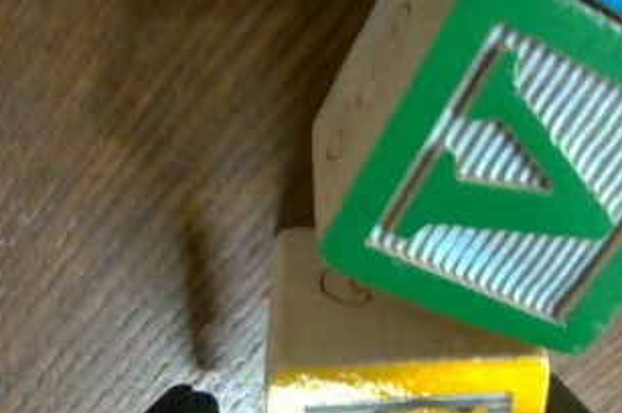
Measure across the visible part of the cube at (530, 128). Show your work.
Physical size ≈ 3.0 cm
Endpoints: (431, 308), (595, 13)
Size in pixels = √((595 − 431)² + (308 − 13)²) = 338 px
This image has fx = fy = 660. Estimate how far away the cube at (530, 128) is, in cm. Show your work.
Depth = focal length × physical size / size in pixels = 660 × 3.0 / 338 = 5.9 cm
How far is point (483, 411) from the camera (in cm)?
7.0
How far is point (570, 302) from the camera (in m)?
0.064
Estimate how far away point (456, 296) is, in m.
0.063
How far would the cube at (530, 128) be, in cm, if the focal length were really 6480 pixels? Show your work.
Depth = focal length × physical size / size in pixels = 6480 × 3.0 / 338 = 57.5 cm
